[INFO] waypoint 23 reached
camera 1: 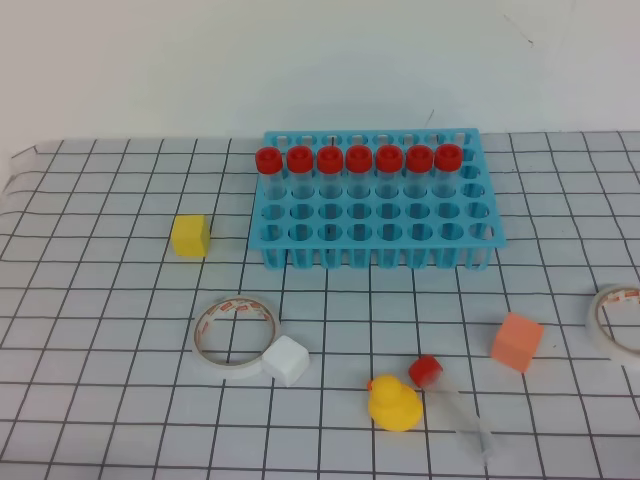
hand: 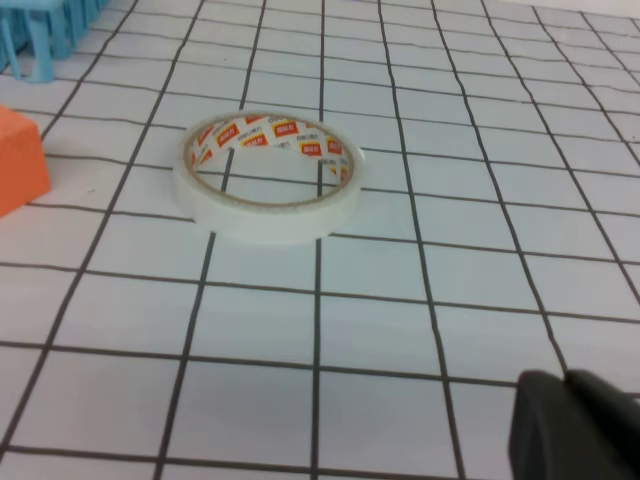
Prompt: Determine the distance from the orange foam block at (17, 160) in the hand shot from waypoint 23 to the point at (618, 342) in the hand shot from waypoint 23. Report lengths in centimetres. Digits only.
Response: 25.6

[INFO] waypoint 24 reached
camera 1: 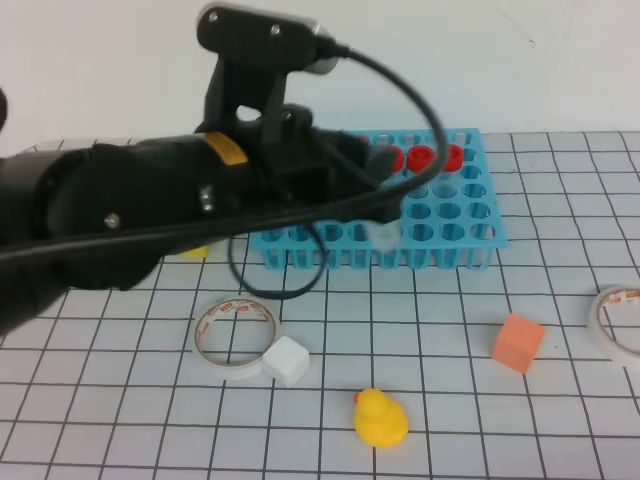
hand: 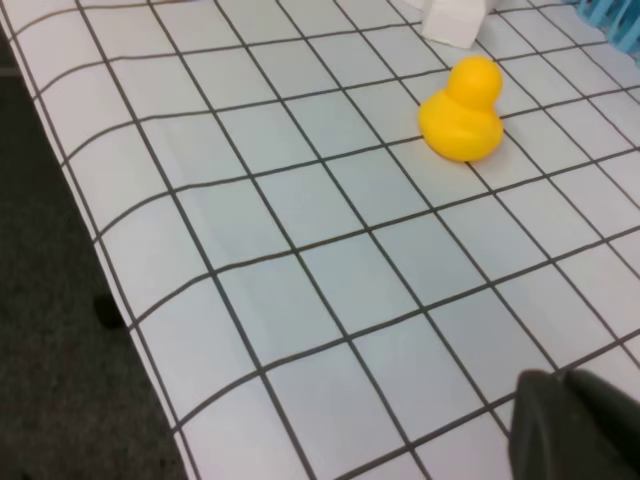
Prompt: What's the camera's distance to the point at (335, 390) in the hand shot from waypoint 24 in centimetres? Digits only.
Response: 23.8

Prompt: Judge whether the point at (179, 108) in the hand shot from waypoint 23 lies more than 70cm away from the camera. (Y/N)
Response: N

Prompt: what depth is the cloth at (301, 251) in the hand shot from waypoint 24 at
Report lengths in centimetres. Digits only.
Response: 27.5

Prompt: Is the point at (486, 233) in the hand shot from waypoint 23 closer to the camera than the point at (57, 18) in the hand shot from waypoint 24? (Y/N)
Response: Y

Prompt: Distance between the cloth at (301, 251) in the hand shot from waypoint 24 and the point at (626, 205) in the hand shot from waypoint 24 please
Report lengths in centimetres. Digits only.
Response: 19.6

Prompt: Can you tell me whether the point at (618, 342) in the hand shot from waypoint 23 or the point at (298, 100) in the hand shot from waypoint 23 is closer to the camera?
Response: point at (618, 342) in the hand shot from waypoint 23

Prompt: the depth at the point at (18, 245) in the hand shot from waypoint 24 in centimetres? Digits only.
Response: 101.2

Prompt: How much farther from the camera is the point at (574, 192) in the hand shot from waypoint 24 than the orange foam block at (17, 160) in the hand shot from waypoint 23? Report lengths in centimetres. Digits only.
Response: 9.0

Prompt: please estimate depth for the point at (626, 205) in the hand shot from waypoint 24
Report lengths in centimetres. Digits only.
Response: 34.4

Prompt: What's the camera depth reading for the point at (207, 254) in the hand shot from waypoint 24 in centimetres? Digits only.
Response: 26.3

